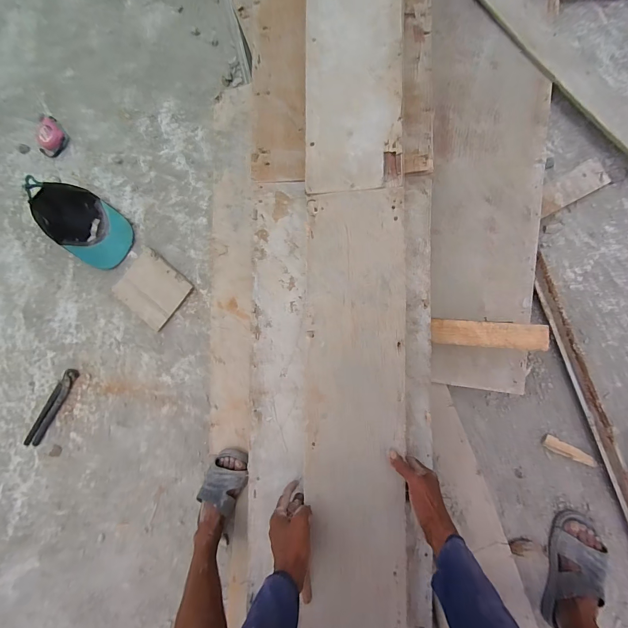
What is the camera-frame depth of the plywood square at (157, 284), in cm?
92.5
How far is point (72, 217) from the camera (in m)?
0.880
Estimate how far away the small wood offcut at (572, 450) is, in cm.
77.2
